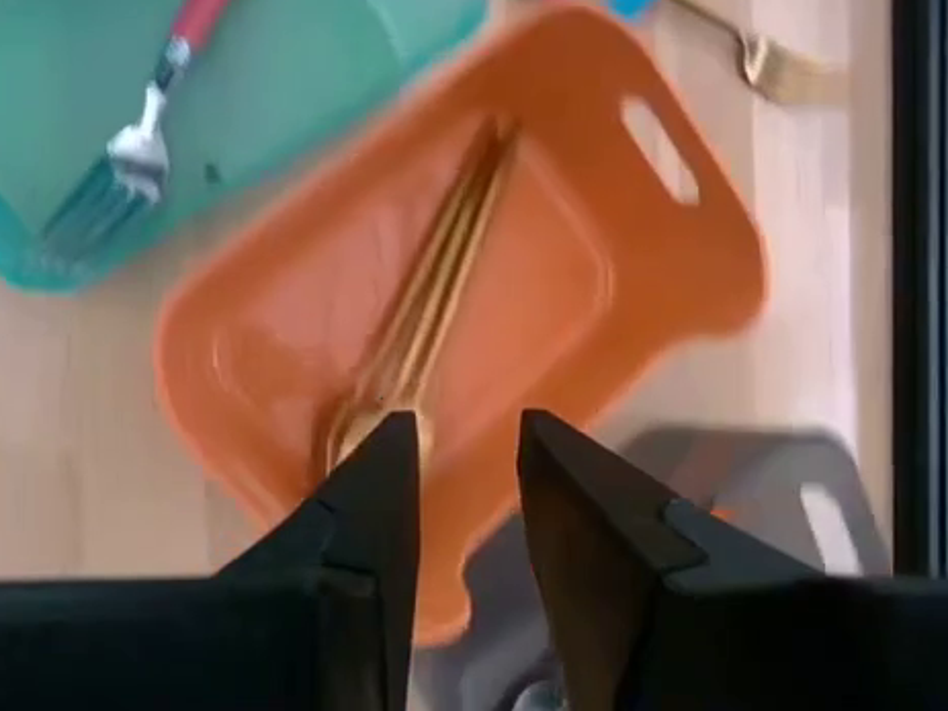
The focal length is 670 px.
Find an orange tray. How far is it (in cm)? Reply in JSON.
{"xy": [564, 281], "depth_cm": 30.9}
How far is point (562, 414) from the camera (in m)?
0.278
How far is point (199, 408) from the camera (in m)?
0.220
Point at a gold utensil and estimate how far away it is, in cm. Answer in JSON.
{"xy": [431, 312], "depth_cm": 28.1}
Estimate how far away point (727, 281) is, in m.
0.259
